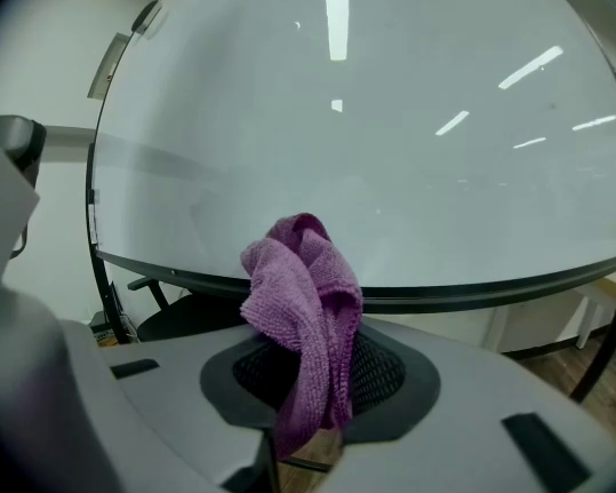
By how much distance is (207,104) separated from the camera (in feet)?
1.30

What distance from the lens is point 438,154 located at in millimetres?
301

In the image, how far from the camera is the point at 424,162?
31.7 centimetres

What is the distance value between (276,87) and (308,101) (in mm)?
107

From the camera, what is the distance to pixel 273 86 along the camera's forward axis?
346 millimetres

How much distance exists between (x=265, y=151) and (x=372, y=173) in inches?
10.57

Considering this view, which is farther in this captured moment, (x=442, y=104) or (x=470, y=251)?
(x=470, y=251)

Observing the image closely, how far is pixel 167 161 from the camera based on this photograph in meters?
0.49

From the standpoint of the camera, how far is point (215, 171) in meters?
0.45

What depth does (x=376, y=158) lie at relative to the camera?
34.0 cm

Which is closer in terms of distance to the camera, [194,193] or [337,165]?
[337,165]

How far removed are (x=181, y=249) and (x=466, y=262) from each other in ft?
3.08

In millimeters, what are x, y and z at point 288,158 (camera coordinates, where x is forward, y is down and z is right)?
(389, -213, -50)

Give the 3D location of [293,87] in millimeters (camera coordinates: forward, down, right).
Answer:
(336, -401, -46)

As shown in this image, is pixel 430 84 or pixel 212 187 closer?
pixel 430 84

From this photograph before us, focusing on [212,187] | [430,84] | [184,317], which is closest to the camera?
[430,84]

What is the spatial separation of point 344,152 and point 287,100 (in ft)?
0.68

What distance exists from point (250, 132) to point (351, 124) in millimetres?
259

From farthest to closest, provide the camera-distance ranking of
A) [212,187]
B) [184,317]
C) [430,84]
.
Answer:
[184,317], [212,187], [430,84]

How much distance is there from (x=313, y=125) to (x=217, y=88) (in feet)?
1.17

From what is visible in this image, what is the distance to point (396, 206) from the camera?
36.6cm

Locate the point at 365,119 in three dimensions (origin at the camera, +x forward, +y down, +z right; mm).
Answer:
(318, -287, 126)

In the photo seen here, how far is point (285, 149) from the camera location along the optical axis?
15.07 inches
